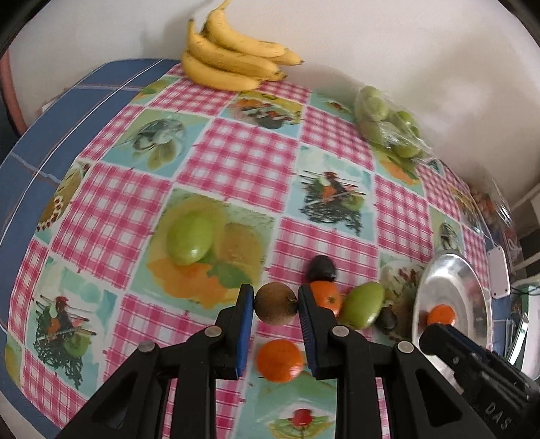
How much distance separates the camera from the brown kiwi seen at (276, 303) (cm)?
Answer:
Depth: 11.3 cm.
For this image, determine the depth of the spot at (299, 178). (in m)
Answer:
It's 0.258 m away.
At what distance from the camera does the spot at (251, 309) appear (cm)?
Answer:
Looks like 10.2 cm.
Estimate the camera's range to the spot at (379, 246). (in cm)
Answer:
23.9 cm, roughly.
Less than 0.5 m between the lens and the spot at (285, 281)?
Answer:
yes
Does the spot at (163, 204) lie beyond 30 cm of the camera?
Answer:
no
